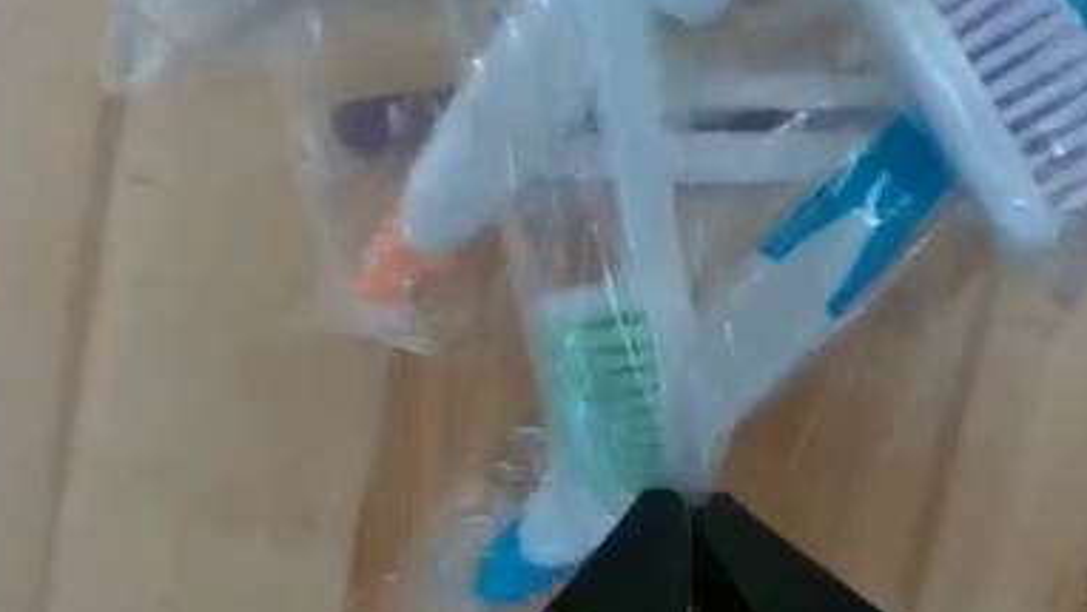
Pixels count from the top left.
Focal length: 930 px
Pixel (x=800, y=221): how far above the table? 16 millimetres
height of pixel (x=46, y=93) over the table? 0 millimetres
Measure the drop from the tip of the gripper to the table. 19 millimetres
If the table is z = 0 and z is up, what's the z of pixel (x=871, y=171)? 19 millimetres
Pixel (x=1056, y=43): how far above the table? 31 millimetres
